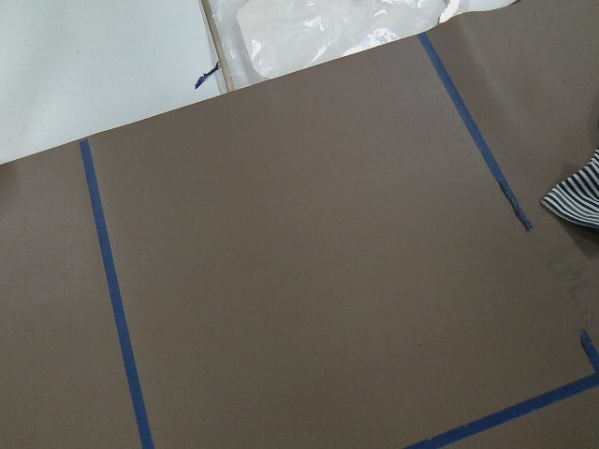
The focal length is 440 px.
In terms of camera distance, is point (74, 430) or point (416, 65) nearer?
point (74, 430)

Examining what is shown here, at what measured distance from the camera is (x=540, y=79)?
48.2cm

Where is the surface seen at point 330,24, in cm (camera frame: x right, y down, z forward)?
(4.5, -29.4, 63.3)

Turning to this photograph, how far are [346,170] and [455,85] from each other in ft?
0.52

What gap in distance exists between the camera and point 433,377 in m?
0.39

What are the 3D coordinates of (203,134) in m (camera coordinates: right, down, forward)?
(-0.105, -0.101, 0.475)

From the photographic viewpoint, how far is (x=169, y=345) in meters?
0.41

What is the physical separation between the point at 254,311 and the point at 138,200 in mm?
169

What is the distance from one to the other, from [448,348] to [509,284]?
8.7 cm

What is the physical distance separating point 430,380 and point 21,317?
1.289 feet

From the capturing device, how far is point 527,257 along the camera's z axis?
42.3 cm

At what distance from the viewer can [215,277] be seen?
0.43m

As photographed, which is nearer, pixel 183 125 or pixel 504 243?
pixel 504 243

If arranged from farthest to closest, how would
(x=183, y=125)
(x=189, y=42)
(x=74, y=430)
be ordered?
(x=189, y=42) → (x=183, y=125) → (x=74, y=430)

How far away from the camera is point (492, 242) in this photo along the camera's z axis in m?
0.43

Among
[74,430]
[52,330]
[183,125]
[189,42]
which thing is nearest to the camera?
[74,430]

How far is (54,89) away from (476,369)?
2.118ft

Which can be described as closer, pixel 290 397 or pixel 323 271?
pixel 290 397

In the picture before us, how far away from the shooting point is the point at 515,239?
16.88 inches

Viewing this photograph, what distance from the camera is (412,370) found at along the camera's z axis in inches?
15.56

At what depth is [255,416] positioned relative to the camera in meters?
0.39

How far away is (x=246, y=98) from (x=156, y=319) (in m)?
0.25

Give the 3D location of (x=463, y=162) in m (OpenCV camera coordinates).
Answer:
(0.171, -0.068, 0.456)
